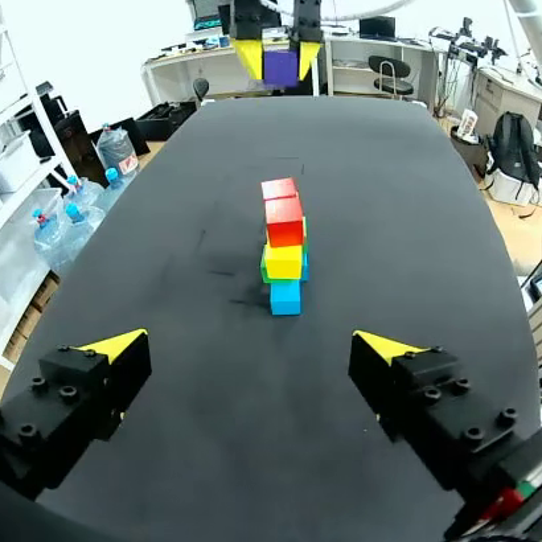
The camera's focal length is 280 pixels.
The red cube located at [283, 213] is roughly 3 cm across.
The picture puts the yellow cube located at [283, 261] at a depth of 24 cm.
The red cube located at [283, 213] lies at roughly 23 cm from the camera.
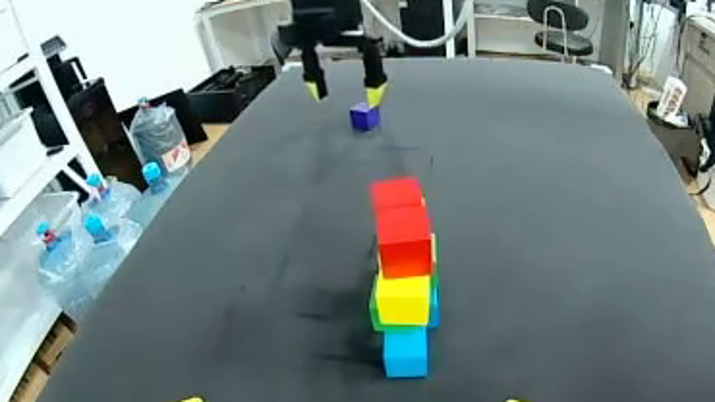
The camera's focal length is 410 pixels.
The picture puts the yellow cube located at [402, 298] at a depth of 24 cm.
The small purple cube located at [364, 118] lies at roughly 55 cm from the camera.
